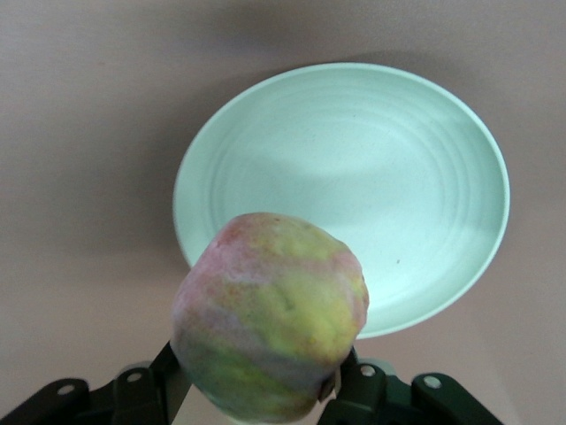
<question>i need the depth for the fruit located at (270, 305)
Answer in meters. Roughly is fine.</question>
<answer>0.11 meters</answer>
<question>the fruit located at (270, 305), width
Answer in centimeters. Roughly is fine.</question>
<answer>6 centimeters</answer>
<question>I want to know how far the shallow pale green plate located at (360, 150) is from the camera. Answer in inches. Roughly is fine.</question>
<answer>9 inches</answer>
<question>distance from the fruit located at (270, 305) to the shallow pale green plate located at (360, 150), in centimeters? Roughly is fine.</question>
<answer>15 centimeters</answer>
